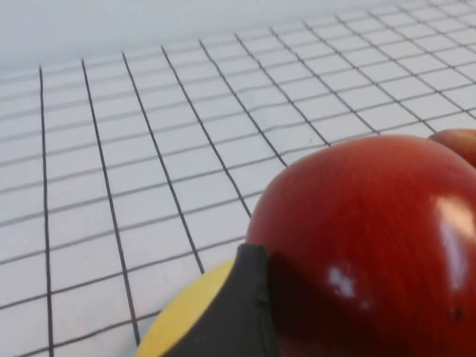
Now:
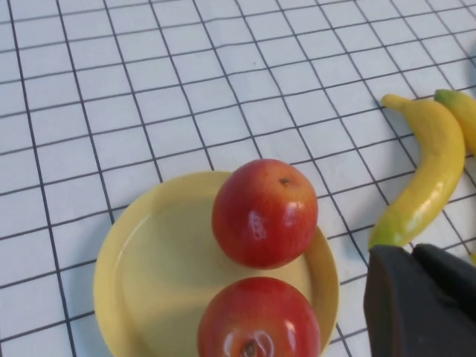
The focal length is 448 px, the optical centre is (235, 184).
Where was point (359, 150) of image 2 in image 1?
hidden
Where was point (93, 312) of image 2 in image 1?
out of view
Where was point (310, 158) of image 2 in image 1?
hidden
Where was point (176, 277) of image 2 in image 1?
out of view
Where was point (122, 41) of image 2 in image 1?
[159, 136]
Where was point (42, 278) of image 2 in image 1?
out of view
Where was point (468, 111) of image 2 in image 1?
out of view
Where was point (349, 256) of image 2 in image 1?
out of view
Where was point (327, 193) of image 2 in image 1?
hidden
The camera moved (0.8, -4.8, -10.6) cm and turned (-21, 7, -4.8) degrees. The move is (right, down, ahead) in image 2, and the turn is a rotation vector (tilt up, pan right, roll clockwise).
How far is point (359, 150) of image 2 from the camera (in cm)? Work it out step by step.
Match in image 1: hidden, so can't triangulate
Depth by eye ~ 42.1 cm
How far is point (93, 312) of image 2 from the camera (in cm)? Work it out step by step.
Match in image 1: out of view, so can't triangulate
Depth by eye ~ 33.1 cm
